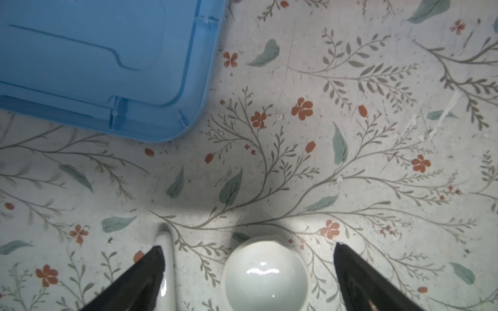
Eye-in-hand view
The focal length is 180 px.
Seen from the gripper's frame, the fingertips reach the small white bowl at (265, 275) by moving 14 mm to the right, 59 mm down and 26 mm forward.
To line the gripper up with the blue lid, it needs to move 118 mm to the left.
Horizontally, the white pestle is offset from the gripper to the left.
Along where the gripper points, the separation between its tips and the blue lid is 89 mm.
Only counting the approach direction, the white pestle is forward of the fingertip plane by 36 mm.
